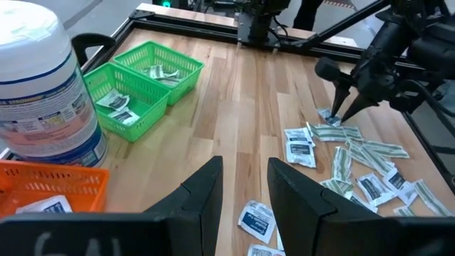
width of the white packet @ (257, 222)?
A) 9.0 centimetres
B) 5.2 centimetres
B
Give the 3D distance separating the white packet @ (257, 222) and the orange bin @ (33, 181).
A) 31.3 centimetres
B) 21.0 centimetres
A
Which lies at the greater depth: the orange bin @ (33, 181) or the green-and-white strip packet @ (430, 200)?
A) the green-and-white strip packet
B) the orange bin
A
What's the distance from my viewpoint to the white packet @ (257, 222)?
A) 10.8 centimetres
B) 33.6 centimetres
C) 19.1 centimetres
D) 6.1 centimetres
B
